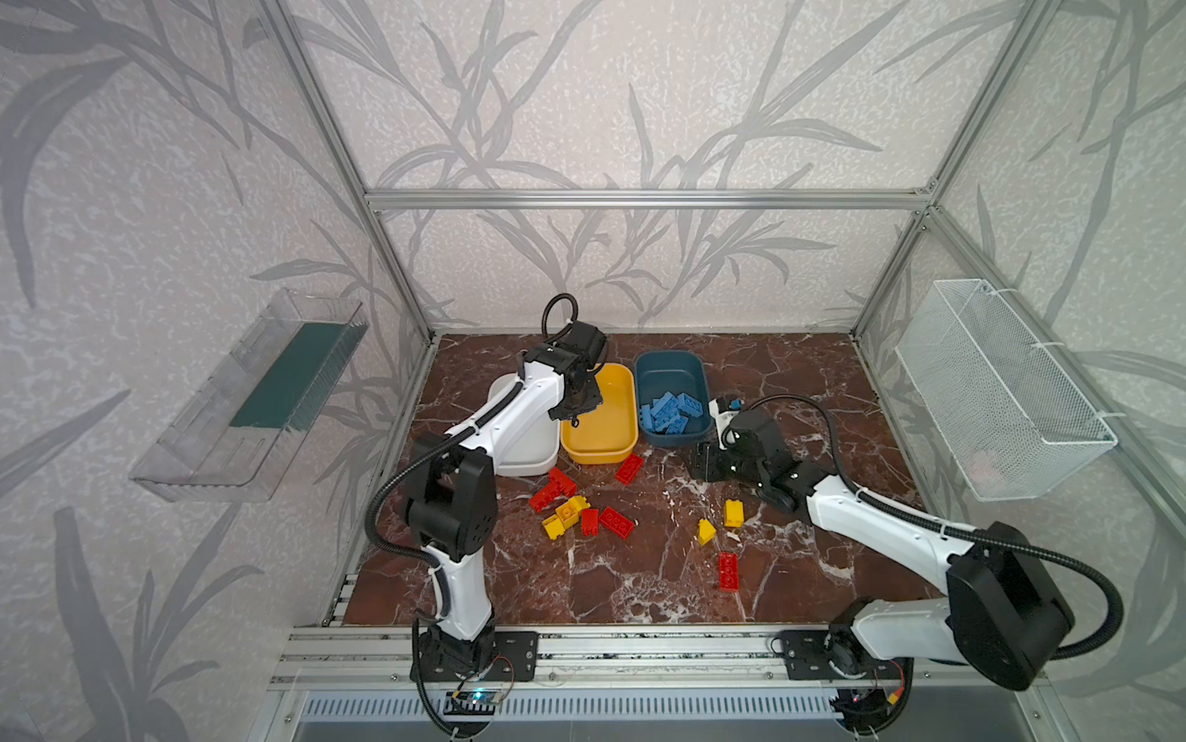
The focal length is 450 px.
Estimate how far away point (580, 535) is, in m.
0.88
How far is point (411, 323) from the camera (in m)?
1.20
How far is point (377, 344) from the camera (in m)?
1.05
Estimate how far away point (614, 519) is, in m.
0.88
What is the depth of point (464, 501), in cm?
48.9
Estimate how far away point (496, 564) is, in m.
0.85
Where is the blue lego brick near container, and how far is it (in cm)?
(684, 402), 101.6 cm
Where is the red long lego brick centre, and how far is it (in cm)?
(611, 518), 88.9 cm
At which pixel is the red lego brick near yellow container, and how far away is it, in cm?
(634, 463), 96.1 cm
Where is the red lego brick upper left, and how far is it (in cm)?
(559, 485), 91.9 cm
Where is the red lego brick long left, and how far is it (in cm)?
(542, 499), 90.3 cm
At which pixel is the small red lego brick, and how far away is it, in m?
(590, 520), 0.876 m
